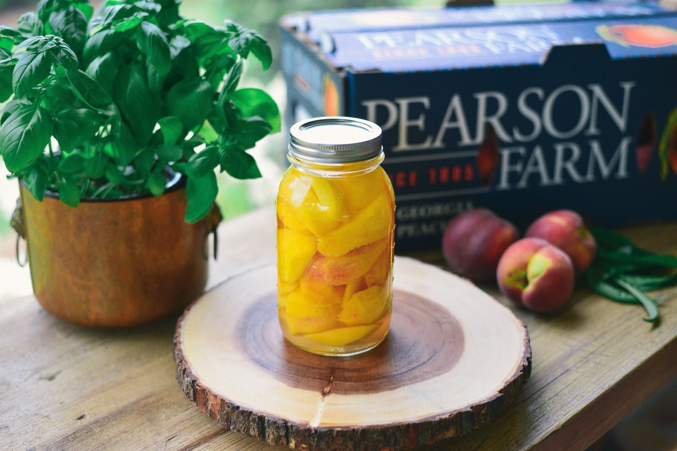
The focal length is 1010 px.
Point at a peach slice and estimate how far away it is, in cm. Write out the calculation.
Pixel: (344, 264)
Edges: (308, 277), (384, 247)
Span in pixels = √((384 − 308)² + (277 − 247)²) = 82 px
True span ≈ 6.5 cm
Depth = focal length × true span / span in pixels = 1010 × 6.5 / 82 = 80.1 cm
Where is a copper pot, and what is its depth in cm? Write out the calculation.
Pixel: (114, 256)
Edges: (28, 253), (208, 262)
Span in pixels = √((208 − 28)² + (262 − 253)²) = 180 px
True span ≈ 15.8 cm
Depth = focal length × true span / span in pixels = 1010 × 15.8 / 180 = 88.7 cm
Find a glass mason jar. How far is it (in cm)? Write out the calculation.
Pixel: (336, 237)
Edges: (336, 117), (336, 355)
Span in pixels = 355 − 117 = 238 px
True span ≈ 18.8 cm
Depth = focal length × true span / span in pixels = 1010 × 18.8 / 238 = 79.8 cm
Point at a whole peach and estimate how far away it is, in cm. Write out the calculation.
Pixel: (535, 275)
Edges: (501, 256), (570, 293)
Span in pixels = √((570 − 501)² + (293 − 256)²) = 78 px
True span ≈ 7.4 cm
Depth = focal length × true span / span in pixels = 1010 × 7.4 / 78 = 95.8 cm
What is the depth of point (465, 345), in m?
0.843
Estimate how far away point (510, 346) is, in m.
0.839
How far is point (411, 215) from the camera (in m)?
1.068
